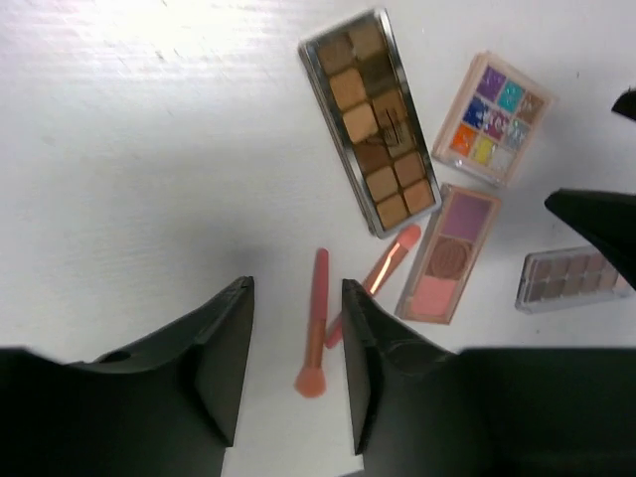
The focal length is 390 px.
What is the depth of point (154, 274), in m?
0.234
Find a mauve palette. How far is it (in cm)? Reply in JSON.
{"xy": [455, 234], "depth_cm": 28.3}
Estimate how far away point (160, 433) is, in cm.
6.1
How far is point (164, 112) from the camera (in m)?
0.206
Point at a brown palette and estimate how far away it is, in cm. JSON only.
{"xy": [352, 62], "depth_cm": 22.1}
